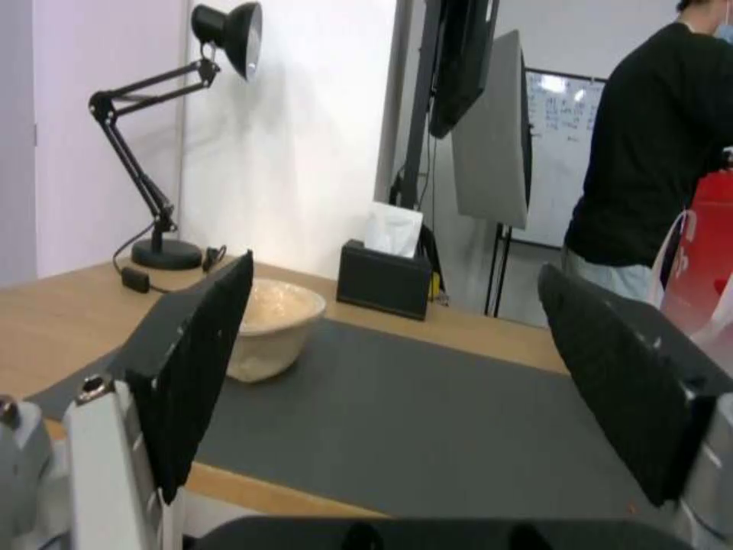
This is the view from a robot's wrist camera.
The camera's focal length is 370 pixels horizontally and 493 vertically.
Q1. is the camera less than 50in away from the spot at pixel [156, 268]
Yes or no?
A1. Yes.

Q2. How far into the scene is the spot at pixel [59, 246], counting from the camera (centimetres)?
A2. That's 103.5cm.

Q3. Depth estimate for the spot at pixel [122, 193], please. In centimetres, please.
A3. Maybe 99.4cm.

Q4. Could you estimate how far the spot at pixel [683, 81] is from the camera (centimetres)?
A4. It's roughly 111.5cm from the lens.

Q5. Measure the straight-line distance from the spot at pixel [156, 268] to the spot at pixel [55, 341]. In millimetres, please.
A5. approx 324mm

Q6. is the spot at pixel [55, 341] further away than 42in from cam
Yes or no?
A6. No.

